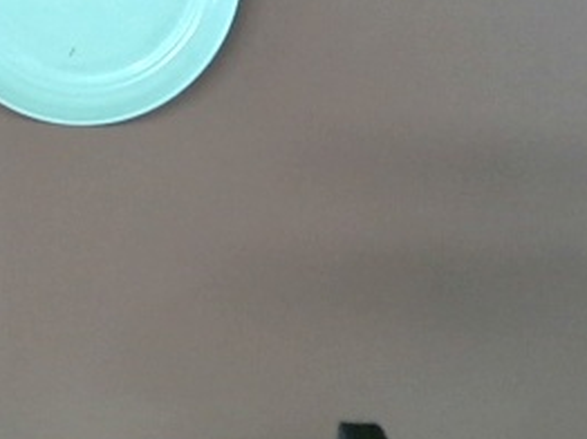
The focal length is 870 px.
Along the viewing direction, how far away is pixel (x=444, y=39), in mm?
~580 mm

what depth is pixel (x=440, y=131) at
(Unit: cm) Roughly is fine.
~60 cm

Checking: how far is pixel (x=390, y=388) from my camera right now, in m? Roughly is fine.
~0.66 m

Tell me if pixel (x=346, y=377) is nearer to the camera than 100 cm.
Yes

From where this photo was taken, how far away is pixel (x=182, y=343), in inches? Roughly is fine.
~25 in

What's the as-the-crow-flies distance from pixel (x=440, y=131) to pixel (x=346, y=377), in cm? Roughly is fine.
~19 cm

